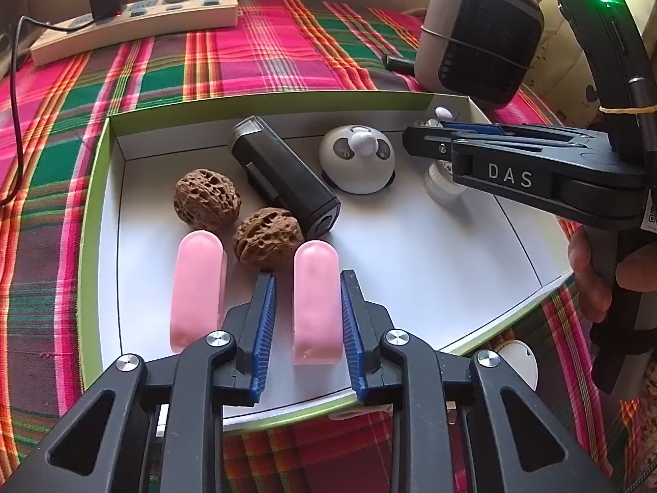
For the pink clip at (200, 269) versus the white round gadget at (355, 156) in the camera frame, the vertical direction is down.
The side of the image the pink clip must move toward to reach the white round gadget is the right.
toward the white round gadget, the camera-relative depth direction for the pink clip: farther
